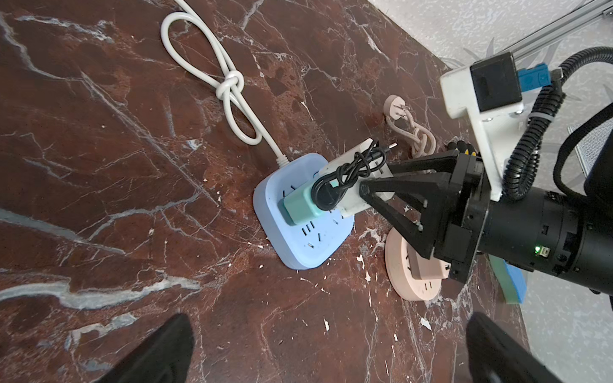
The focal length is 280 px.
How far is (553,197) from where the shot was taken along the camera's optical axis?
0.190 metres

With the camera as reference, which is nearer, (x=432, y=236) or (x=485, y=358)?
(x=485, y=358)

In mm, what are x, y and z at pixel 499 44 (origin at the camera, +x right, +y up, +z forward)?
(532, 379, 710)

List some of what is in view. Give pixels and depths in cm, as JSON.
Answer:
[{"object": "pale blue power strip", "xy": [311, 244], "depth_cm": 28.4}, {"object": "teal cube adapter", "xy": [298, 204], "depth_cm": 24.5}, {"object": "marbled red bench", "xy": [58, 137], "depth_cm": 21.0}]

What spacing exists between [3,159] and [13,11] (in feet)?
0.340

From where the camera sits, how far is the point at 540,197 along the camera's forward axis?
191mm

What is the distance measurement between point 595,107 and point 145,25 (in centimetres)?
88.7

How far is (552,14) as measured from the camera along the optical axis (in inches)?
24.45

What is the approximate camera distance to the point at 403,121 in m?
0.512

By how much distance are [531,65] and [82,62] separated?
94.4 cm

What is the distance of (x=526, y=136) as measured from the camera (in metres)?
0.172

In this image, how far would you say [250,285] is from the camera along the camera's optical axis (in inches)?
10.63

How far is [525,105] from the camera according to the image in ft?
0.569

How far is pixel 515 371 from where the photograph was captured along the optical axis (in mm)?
70

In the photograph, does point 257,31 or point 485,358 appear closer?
point 485,358

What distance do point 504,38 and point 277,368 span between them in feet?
2.875

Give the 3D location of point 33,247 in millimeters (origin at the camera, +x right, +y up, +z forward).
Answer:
(-169, -31, 193)

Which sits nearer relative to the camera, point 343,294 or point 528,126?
point 528,126
